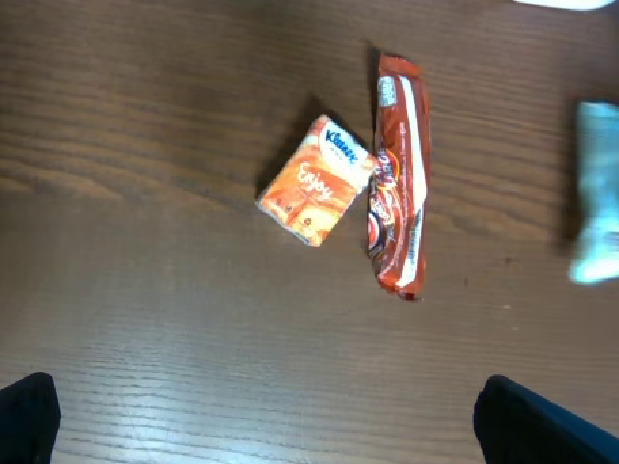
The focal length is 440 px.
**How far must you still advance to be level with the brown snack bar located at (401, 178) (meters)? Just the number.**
0.223

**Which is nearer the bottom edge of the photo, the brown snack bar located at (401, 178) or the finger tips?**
the finger tips

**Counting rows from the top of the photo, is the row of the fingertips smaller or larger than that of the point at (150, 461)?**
smaller

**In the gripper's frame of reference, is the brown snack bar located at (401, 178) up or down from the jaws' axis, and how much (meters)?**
0.020 down

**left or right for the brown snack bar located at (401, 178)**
right

